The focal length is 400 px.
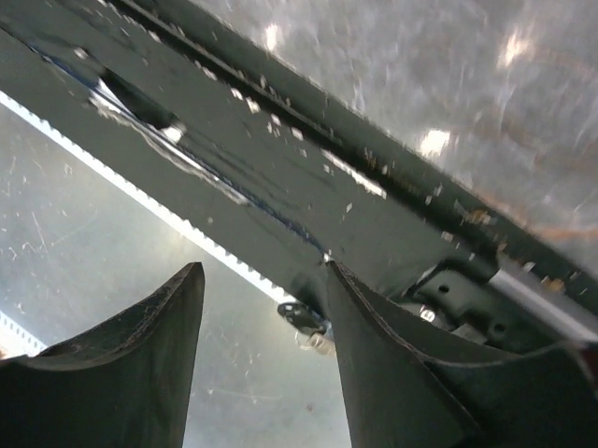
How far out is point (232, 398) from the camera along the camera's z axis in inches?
16.03

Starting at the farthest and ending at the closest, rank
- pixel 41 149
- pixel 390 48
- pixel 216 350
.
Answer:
pixel 216 350 > pixel 41 149 > pixel 390 48

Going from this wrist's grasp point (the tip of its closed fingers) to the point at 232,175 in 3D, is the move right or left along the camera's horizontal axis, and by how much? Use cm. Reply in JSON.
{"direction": "left", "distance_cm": 3.3}

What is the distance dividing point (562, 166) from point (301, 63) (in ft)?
0.460

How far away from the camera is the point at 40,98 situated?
292mm

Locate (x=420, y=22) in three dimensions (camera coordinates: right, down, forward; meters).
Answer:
(0.056, -0.094, 0.191)

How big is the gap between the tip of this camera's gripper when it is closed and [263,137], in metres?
0.123

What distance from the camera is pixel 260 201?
0.898 ft

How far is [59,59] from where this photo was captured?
270 mm

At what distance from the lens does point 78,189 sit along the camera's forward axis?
0.331 m

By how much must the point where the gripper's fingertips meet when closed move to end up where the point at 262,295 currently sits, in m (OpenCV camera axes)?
(-0.017, 0.038, 0.168)

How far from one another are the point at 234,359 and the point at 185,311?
0.912 feet

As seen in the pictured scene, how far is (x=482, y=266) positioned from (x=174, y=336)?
0.196 m

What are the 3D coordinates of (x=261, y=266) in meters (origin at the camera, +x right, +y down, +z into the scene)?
(-0.029, 0.032, 0.299)

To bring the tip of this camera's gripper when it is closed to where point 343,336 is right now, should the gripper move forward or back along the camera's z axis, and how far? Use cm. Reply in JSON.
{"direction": "back", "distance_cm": 2.9}

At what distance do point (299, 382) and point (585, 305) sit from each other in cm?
22.0

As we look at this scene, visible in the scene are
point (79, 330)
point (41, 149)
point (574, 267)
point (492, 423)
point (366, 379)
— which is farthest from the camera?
point (79, 330)

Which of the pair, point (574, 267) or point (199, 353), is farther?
point (199, 353)

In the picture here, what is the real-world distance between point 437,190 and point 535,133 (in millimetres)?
55

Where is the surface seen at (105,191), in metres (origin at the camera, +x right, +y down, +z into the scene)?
(-0.160, -0.027, 0.321)

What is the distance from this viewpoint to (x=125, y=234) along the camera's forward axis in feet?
1.112

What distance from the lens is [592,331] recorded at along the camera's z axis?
0.241 meters

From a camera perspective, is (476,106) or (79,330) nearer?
(476,106)

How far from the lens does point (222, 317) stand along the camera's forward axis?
13.68 inches

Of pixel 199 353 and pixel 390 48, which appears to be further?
pixel 199 353

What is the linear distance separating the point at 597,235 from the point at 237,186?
0.670ft

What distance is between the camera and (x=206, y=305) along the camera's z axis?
347 millimetres
